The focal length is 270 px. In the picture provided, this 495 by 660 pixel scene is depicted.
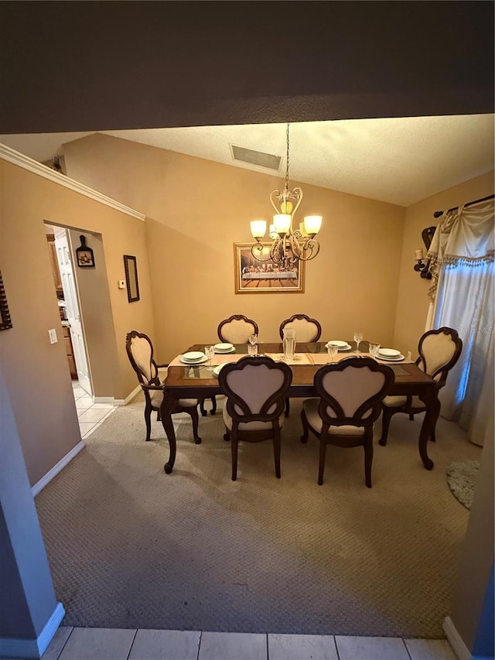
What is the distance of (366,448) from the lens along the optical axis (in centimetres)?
194

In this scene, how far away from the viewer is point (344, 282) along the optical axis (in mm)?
3980

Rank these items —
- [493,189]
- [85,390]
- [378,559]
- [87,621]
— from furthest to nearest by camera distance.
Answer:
[85,390] > [493,189] > [378,559] > [87,621]

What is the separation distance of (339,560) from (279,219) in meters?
2.22

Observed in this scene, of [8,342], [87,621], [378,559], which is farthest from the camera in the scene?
[8,342]

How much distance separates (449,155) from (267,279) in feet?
7.74

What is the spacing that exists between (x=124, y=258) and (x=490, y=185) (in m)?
3.75

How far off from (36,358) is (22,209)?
109 centimetres

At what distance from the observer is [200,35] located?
29.2 inches

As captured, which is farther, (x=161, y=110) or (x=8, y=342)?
(x=8, y=342)

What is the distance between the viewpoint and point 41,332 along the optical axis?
206cm

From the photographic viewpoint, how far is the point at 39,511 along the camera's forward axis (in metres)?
1.85

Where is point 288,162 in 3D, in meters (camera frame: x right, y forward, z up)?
(0.46, 3.03, 1.90)

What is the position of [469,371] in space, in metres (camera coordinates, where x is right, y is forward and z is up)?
(2.12, 2.54, -0.39)

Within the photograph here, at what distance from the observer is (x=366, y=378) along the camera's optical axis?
175cm

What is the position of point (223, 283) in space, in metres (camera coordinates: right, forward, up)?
(-0.36, 4.06, 0.71)

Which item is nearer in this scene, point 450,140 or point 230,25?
point 230,25

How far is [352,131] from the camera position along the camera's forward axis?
2.15m

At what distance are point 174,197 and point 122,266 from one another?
4.32ft

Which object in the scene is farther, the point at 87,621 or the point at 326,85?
the point at 87,621

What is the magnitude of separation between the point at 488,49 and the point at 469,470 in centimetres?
255

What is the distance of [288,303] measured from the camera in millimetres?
4078

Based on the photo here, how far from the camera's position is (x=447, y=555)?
1.51 m
